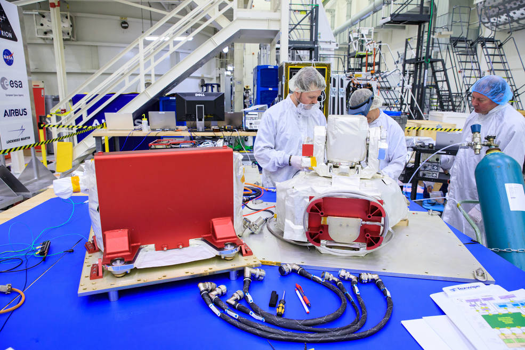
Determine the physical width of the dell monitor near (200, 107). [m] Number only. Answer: 0.50
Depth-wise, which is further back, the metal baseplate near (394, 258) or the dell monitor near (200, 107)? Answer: dell monitor
